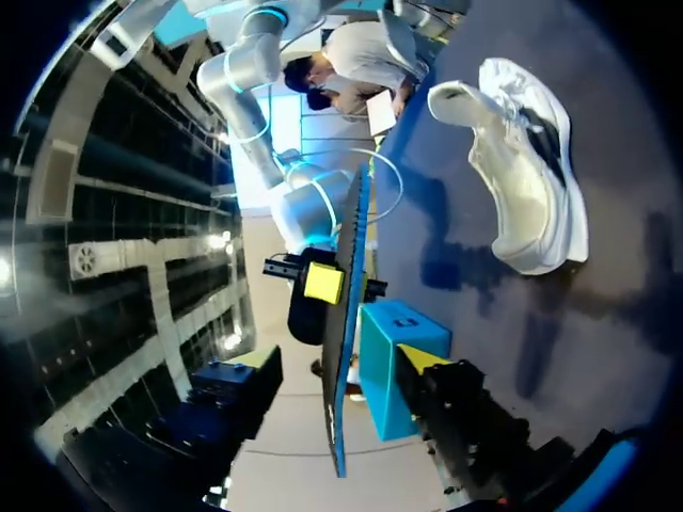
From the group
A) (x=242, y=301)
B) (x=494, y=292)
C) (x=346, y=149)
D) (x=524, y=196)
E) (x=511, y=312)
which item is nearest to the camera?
(x=524, y=196)

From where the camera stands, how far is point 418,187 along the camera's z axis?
581 millimetres

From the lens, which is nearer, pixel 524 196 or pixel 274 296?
pixel 524 196

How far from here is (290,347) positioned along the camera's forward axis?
260.6 centimetres

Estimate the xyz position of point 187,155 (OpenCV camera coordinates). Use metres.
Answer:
(-3.511, -2.448, 3.911)

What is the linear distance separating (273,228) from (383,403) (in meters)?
2.11

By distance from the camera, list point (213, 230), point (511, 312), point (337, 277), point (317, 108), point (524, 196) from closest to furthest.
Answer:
1. point (337, 277)
2. point (524, 196)
3. point (511, 312)
4. point (317, 108)
5. point (213, 230)

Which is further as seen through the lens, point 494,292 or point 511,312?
point 494,292

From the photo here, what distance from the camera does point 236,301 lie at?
609.7cm

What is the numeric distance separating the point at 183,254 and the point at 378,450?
5060mm

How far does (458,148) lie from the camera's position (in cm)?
36.8

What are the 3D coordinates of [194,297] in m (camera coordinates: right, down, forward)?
(-3.438, 0.850, 4.528)

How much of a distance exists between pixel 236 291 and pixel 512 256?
22.357ft

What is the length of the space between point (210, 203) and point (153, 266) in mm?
2350

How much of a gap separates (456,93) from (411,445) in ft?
7.94

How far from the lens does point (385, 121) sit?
129.4cm

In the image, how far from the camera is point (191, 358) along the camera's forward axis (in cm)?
416.5

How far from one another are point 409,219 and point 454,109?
1.689 feet

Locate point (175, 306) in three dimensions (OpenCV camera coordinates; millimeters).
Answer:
(-3565, 987, 3897)

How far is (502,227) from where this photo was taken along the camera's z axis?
0.19 metres

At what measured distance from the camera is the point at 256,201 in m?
2.07

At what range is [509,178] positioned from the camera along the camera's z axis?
0.637 feet
